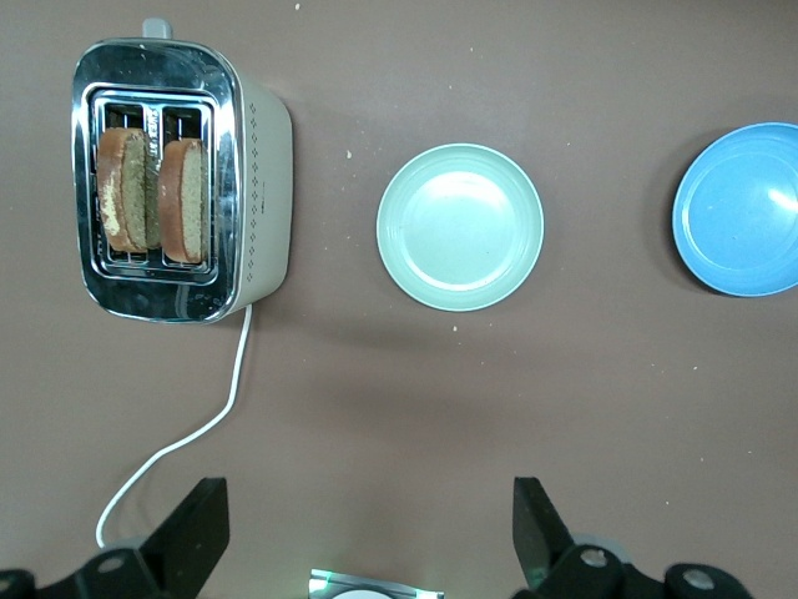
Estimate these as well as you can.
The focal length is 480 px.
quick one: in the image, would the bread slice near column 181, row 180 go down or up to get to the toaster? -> Up.
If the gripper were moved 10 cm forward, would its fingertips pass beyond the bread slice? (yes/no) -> No.
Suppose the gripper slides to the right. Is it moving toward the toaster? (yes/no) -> No.
